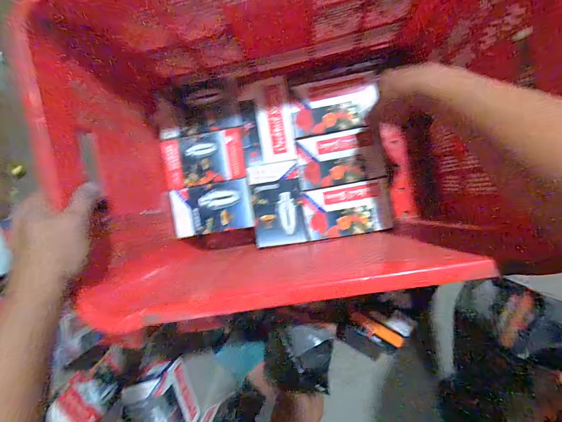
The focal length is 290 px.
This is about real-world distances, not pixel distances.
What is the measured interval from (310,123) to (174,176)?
25.0 centimetres

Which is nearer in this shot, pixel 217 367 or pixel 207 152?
pixel 207 152

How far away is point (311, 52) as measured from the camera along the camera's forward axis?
1.504 feet

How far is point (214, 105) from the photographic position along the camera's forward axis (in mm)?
502

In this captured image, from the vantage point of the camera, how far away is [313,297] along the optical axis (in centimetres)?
50.6

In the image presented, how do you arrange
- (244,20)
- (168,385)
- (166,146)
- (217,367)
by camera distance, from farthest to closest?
1. (217,367)
2. (168,385)
3. (166,146)
4. (244,20)

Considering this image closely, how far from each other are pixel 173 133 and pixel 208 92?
9.0cm

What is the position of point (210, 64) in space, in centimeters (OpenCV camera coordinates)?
(-11.2, -23.4, 46.9)

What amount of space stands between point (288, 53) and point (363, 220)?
29.1cm

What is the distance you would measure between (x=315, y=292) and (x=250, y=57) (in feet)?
1.316

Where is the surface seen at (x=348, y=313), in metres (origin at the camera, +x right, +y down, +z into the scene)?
(0.118, 0.179, 0.513)

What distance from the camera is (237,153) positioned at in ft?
1.649

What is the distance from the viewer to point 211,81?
0.482 m

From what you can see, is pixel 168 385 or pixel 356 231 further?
pixel 168 385

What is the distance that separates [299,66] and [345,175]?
0.190 meters

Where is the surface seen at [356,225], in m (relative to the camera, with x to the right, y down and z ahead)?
(0.124, 0.025, 0.488)

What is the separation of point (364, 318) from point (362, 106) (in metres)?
0.354

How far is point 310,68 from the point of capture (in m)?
0.469

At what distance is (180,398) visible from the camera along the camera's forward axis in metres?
0.595

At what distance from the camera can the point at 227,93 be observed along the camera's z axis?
496mm

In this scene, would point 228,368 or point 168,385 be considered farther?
point 228,368

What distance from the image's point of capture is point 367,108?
0.466m

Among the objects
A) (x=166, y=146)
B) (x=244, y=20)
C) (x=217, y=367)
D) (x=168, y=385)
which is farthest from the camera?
(x=217, y=367)
